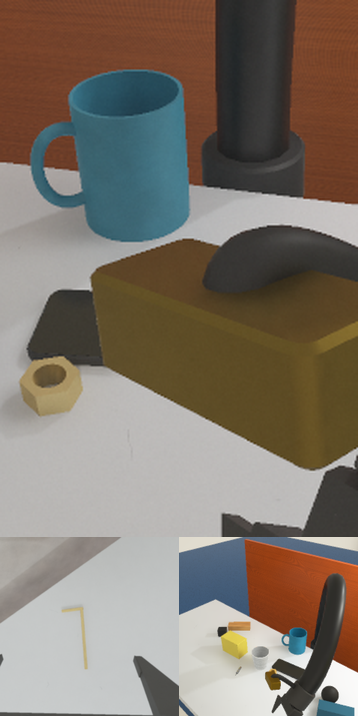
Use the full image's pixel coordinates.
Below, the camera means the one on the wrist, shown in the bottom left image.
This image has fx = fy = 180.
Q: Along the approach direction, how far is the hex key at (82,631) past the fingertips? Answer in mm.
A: approximately 100 mm
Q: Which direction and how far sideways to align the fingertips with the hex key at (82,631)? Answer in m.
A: 0.015 m right
